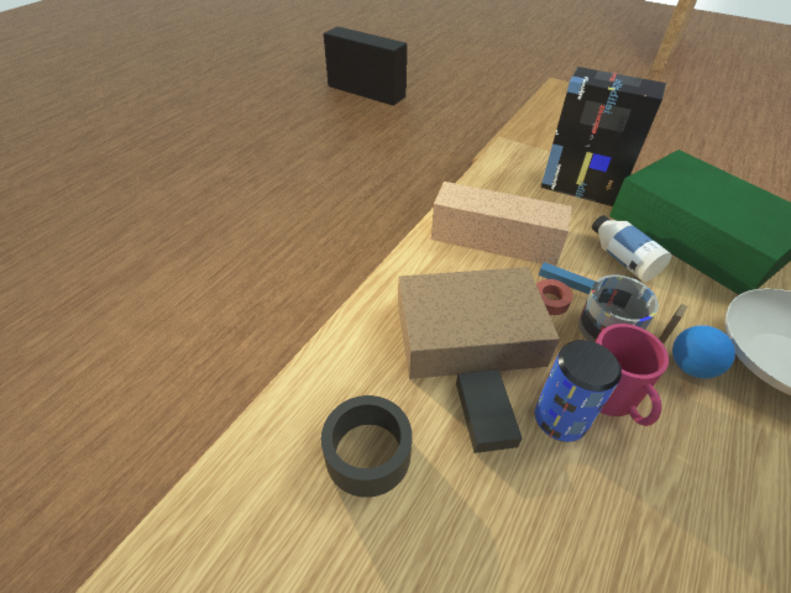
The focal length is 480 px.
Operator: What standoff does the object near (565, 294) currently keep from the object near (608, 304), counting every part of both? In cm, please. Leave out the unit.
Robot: 1.9
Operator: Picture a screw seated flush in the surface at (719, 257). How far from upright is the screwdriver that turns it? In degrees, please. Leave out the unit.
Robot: 90
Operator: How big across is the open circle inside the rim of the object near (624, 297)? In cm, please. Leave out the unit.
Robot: 7.8
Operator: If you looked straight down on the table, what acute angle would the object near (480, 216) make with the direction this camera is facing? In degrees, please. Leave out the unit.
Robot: 72
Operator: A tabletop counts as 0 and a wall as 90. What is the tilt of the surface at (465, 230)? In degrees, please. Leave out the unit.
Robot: 90
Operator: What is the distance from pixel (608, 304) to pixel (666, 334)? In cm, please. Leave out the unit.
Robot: 8.7
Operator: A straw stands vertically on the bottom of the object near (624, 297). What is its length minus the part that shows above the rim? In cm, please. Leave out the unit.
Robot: 5.9
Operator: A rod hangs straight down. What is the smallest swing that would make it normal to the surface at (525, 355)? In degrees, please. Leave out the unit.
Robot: 90
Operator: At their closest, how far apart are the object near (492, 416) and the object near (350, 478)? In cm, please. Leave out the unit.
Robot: 7.4
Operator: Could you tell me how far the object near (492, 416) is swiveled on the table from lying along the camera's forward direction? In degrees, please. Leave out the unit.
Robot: 9
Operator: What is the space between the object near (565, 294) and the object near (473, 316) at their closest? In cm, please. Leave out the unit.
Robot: 1.4
